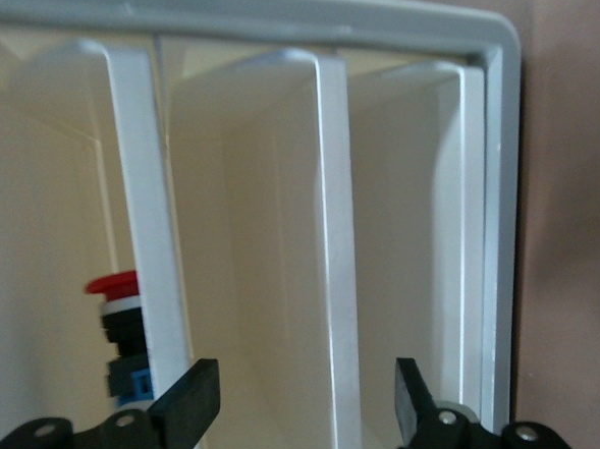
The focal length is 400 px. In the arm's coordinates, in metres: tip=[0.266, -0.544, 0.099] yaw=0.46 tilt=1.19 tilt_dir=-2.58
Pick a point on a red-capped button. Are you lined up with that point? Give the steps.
Red-capped button: at (115, 330)
Going straight down, the gripper lands at: (335, 379)
Error right in the picture ≈ -0.045 m
Error up in the picture ≈ 0.020 m
Picture right, in the arm's axes = (cos(yaw), sin(yaw)) = (cos(0.46), sin(0.46)) = (0.896, 0.444)
Picture up, in the arm's axes = (-sin(yaw), cos(yaw)) = (-0.444, 0.896)
Move = error right * picture right + error up * picture up = -0.045 * (0.896, 0.444) + 0.020 * (-0.444, 0.896) = (-0.049, -0.002) m
New position = tip + move = (0.266, -0.544) + (-0.049, -0.002) = (0.217, -0.546) m
Distance to move = sqrt((-0.049)^2 + (-0.002)^2) = 0.049 m
Lined up (within 0.02 m)? 0.049 >= 0.02, so no
